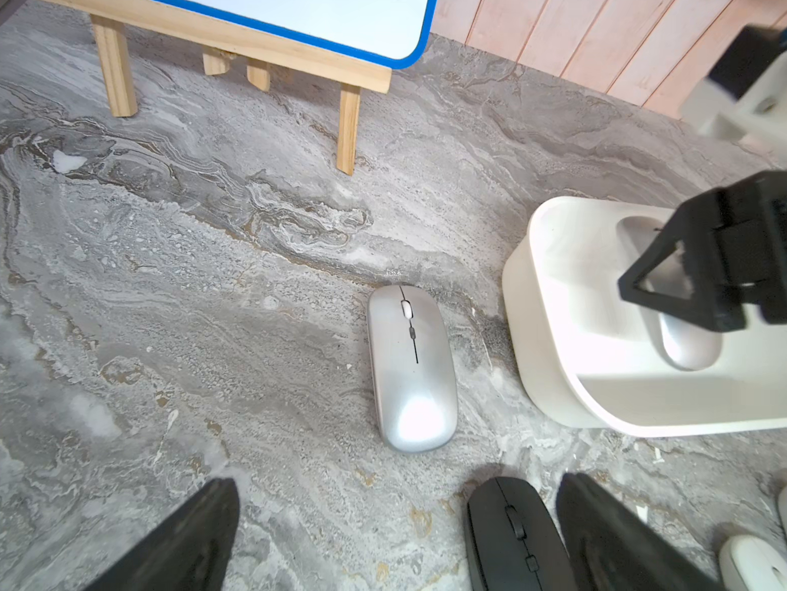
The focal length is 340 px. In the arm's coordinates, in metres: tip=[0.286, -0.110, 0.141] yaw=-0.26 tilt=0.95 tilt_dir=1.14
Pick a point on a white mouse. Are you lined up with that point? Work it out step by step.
White mouse: pixel (755, 569)
Spot straight below the gripper: (347, 480)
Error right in the picture ≈ 0.278 m
Error up in the picture ≈ -0.050 m
Picture right, in the arm's axes = (cos(yaw), sin(yaw)) = (cos(-0.26), sin(-0.26)) = (0.966, -0.257)
Picture up, in the arm's axes = (-sin(yaw), cos(yaw)) = (0.257, 0.966)
Move = error right × picture right + error up × picture up = 0.278 × (0.966, -0.257) + (-0.050) × (0.257, 0.966) = (0.256, -0.120) m
Target = tip + move = (0.286, -0.110) + (0.256, -0.120) = (0.542, -0.230) m
Length of the move = √(0.256² + (-0.120)²) = 0.283 m
Lined up (within 0.02 m)? 0.283 ≥ 0.02, so no
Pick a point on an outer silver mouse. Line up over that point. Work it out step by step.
Outer silver mouse: pixel (414, 383)
Spot straight below the gripper: (347, 480)
Error right in the picture ≈ 0.037 m
Error up in the picture ≈ 0.052 m
Picture right, in the arm's axes = (cos(yaw), sin(yaw)) = (cos(-0.26), sin(-0.26)) = (0.966, -0.257)
Picture up, in the arm's axes = (-sin(yaw), cos(yaw)) = (0.257, 0.966)
Move = error right × picture right + error up × picture up = 0.037 × (0.966, -0.257) + 0.052 × (0.257, 0.966) = (0.049, 0.041) m
Target = tip + move = (0.286, -0.110) + (0.049, 0.041) = (0.335, -0.069) m
Length of the move = √(0.049² + 0.041²) = 0.064 m
Lined up already (within 0.02 m)? 0.064 ≥ 0.02, so no
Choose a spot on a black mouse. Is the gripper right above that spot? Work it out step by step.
Black mouse: pixel (515, 549)
Spot straight below the gripper: (347, 480)
Error right in the picture ≈ 0.094 m
Error up in the picture ≈ -0.032 m
Picture right, in the arm's axes = (cos(yaw), sin(yaw)) = (cos(-0.26), sin(-0.26)) = (0.966, -0.257)
Picture up, in the arm's axes = (-sin(yaw), cos(yaw)) = (0.257, 0.966)
Move = error right × picture right + error up × picture up = 0.094 × (0.966, -0.257) + (-0.032) × (0.257, 0.966) = (0.083, -0.055) m
Target = tip + move = (0.286, -0.110) + (0.083, -0.055) = (0.369, -0.165) m
Length of the move = √(0.083² + (-0.055)²) = 0.100 m
Lined up (within 0.02 m)? 0.100 ≥ 0.02, so no
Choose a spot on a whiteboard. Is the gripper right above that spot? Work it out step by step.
Whiteboard: pixel (364, 20)
Spot straight below the gripper: (347, 480)
Error right in the picture ≈ -0.018 m, ignoring height (the point only appears right of the landing spot because of the viewpoint)
Error up in the picture ≈ 0.253 m
Picture right, in the arm's axes = (cos(yaw), sin(yaw)) = (cos(-0.26), sin(-0.26)) = (0.966, -0.257)
Picture up, in the arm's axes = (-sin(yaw), cos(yaw)) = (0.257, 0.966)
Move = error right × picture right + error up × picture up = -0.018 × (0.966, -0.257) + 0.253 × (0.257, 0.966) = (0.048, 0.249) m
Target = tip + move = (0.286, -0.110) + (0.048, 0.249) = (0.334, 0.139) m
Length of the move = √(0.048² + 0.249²) = 0.254 m
Lined up (within 0.02 m)? 0.254 ≥ 0.02, so no
